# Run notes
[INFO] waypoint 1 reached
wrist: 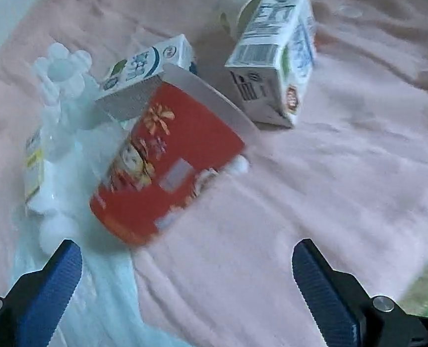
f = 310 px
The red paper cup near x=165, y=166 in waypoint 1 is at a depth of one hundred eighty-six millimetres.
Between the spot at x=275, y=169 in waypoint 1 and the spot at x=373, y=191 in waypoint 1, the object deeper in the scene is the spot at x=275, y=169 in waypoint 1.
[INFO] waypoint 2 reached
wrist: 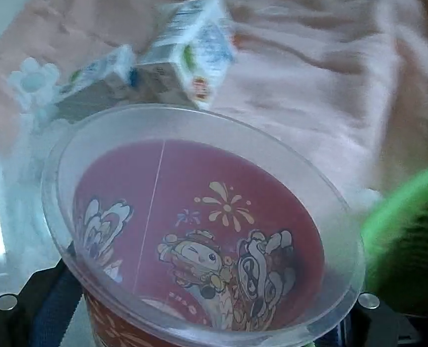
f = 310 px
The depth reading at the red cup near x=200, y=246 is one hundred thirty-two millimetres.
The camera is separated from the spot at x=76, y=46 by four hundred forty-four millimetres.
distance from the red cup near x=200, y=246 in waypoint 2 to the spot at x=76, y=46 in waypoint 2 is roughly four hundred fifty-five millimetres
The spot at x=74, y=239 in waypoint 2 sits sixty-five millimetres from the camera.
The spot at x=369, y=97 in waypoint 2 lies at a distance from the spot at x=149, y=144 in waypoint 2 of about one hundred seventy-one millimetres.
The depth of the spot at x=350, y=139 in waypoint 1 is two hundred eight millimetres.
